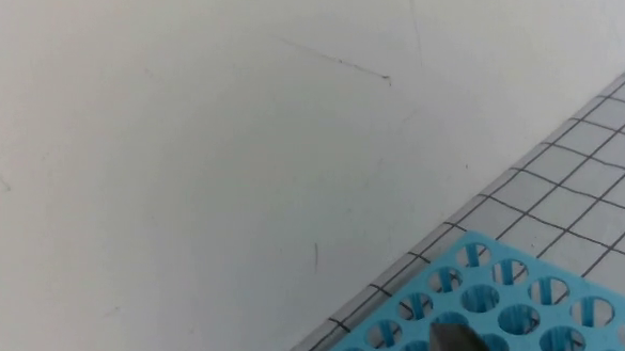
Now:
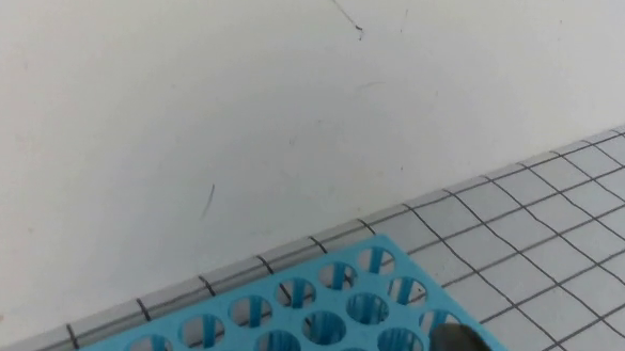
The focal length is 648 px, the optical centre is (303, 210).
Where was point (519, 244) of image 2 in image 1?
[597, 192]
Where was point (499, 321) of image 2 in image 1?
[600, 268]
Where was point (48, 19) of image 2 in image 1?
[155, 168]
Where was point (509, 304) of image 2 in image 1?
[604, 249]
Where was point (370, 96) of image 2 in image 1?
[415, 119]
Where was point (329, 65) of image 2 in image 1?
[372, 109]
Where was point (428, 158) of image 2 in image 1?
[486, 147]
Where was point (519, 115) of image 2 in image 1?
[554, 78]
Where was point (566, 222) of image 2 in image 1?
out of view
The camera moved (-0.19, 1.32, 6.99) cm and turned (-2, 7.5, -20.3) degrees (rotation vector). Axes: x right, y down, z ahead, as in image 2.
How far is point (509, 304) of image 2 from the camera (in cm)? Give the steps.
In image 1: (604, 249)
Lens distortion: small
Corrected for the turn = (604, 249) rotated by (2, -7.5, 20.3) degrees = (481, 308)
Shift in x = 481 - 509 = -28 px
Pixels from centre = 481 - 303 = 178 px
Depth = (focal length * move right - pixels from centre * move ahead) / shift = (648 * (-0.19) - 178 * 6.99) / (-28) = (-123.12 - 1244.22) / (-28) = -1367.34 / (-28) = 48.8 cm
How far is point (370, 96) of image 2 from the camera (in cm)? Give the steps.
In image 1: (415, 119)
Lens distortion: small
Corrected for the turn = (415, 119) rotated by (2, -7.5, 20.3) degrees = (359, 127)
Shift in y = 127 - 96 = 31 px
Pixels from centre = 127 - 210 = -83 px
Depth = (focal length * move down - pixels from centre * move ahead) / shift = (648 * 1.32 - (-83) * 6.99) / 31 = (855.36 - (-580.17)) / 31 = 1435.53 / 31 = 46.3 cm
